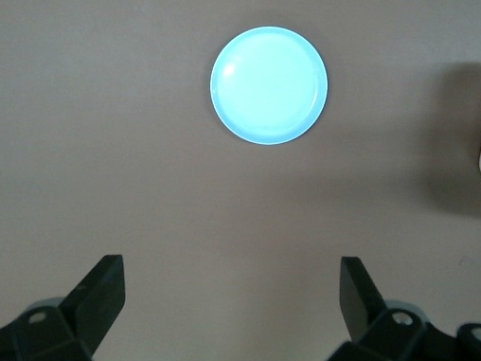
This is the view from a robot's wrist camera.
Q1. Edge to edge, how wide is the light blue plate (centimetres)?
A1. 18.6

